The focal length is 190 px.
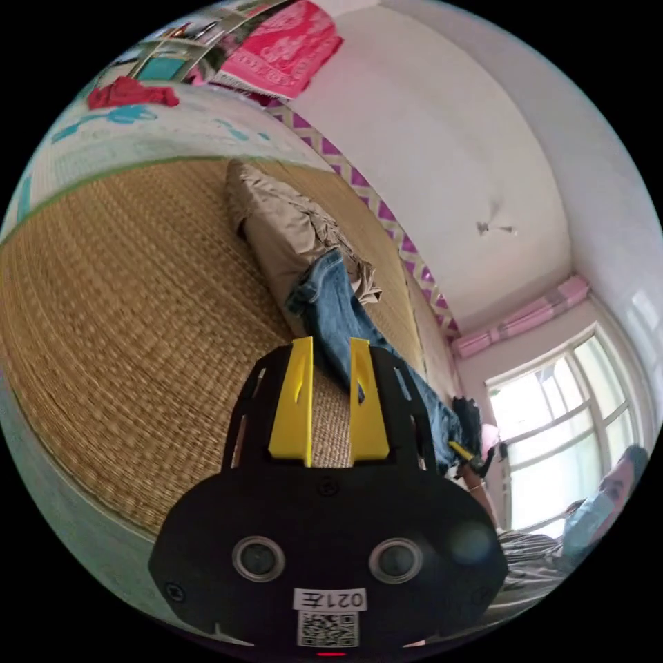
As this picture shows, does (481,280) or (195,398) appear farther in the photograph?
(481,280)

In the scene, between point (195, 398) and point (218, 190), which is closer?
point (195, 398)

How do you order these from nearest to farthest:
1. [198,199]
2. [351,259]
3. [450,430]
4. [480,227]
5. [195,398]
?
1. [195,398]
2. [198,199]
3. [351,259]
4. [450,430]
5. [480,227]

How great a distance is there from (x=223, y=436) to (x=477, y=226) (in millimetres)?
2911

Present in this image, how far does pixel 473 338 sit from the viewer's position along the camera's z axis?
2.487 m

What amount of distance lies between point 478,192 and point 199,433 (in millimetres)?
2934

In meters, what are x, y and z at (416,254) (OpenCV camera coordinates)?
(1.075, -1.073, 2.264)

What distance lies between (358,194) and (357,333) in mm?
2216

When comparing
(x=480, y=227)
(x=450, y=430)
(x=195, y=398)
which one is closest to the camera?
(x=195, y=398)

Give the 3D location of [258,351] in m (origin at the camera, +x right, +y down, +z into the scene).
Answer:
(-0.114, 0.022, 0.287)

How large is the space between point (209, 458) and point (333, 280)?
34.8 centimetres

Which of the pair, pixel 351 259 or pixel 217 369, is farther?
pixel 351 259

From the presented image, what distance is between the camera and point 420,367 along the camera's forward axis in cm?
92.3

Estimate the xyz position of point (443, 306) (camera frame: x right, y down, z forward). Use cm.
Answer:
(164.8, -45.7, 264.0)

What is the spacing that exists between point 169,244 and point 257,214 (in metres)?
0.171

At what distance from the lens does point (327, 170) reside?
143.6cm

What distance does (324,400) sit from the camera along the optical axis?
0.351m

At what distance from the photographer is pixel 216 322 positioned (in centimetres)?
25.0

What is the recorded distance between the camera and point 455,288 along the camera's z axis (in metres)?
2.414

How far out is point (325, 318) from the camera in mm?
333

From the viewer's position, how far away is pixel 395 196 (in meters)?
1.870

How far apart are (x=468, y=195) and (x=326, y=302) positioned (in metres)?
2.596

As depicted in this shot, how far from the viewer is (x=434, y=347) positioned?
144.6 centimetres
